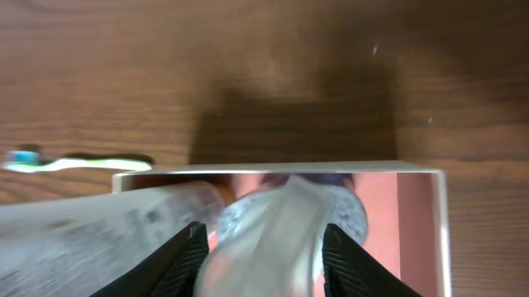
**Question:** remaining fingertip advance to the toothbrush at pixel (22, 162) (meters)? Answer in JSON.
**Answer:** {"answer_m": 0.195}

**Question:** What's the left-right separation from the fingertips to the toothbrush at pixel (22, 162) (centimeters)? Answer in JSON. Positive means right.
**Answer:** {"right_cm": -27.5}

